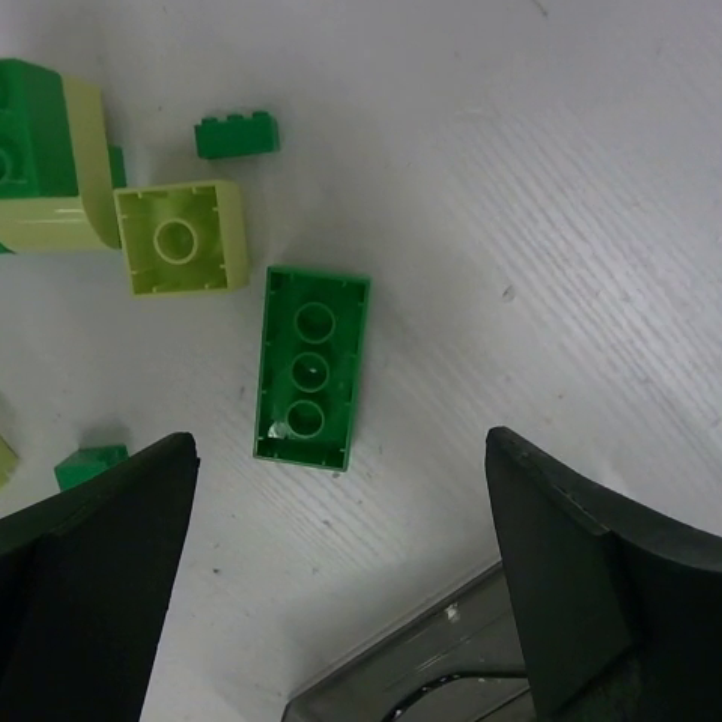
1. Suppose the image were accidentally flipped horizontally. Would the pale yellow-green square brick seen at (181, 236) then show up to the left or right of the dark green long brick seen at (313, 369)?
Right.
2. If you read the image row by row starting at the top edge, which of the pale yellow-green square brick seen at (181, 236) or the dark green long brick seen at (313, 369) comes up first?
The pale yellow-green square brick.
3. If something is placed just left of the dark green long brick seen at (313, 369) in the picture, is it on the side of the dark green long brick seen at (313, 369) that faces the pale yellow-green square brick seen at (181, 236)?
Yes.
